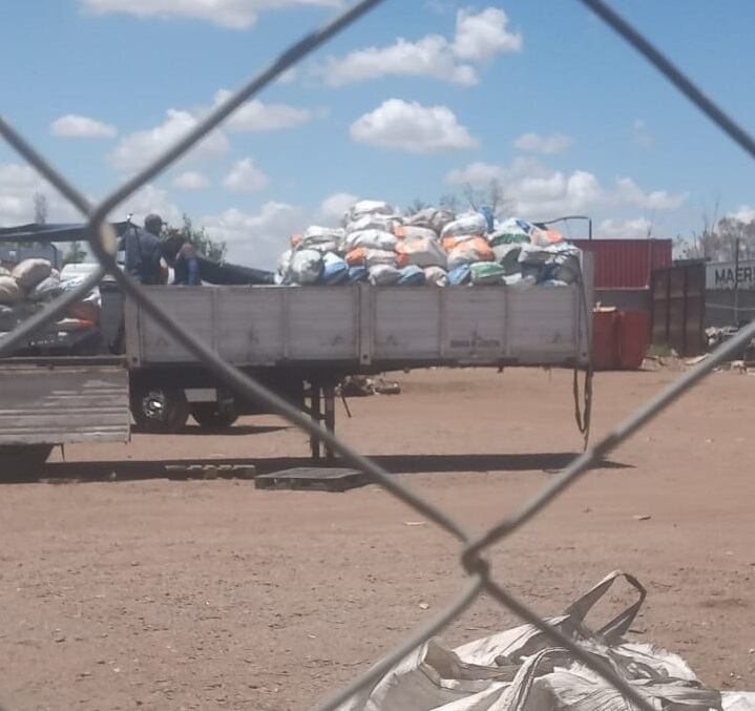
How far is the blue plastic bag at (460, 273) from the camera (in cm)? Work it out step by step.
Edge pixels: (447, 275), (470, 275)
Actual size ≈ 22.5 cm
Apparent size = 470 − 447 = 23 px
Focal length ≈ 1290 px
Distance from the camera = focal length × actual size ÷ apparent size = 1290 × 22.5 ÷ 23 = 1262.0 cm
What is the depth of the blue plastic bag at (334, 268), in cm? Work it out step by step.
Edge pixels: (332, 252), (332, 285)
Actual size ≈ 30.6 cm
Apparent size = 285 − 252 = 33 px
Distance from the camera = focal length × actual size ÷ apparent size = 1290 × 30.6 ÷ 33 = 1196.2 cm
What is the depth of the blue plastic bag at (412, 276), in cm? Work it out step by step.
Edge pixels: (396, 280), (425, 280)
Actual size ≈ 27.1 cm
Apparent size = 425 − 396 = 29 px
Distance from the camera = focal length × actual size ÷ apparent size = 1290 × 27.1 ÷ 29 = 1205.5 cm
